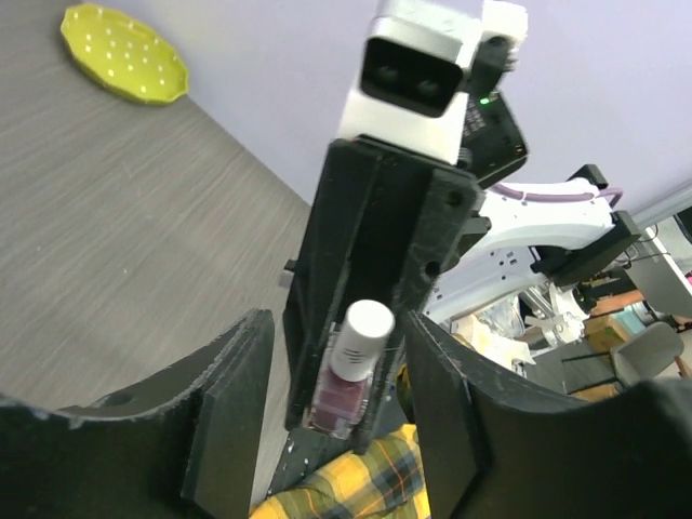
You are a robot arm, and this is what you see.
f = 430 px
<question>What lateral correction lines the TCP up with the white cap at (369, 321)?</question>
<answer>Right: 0.011 meters</answer>
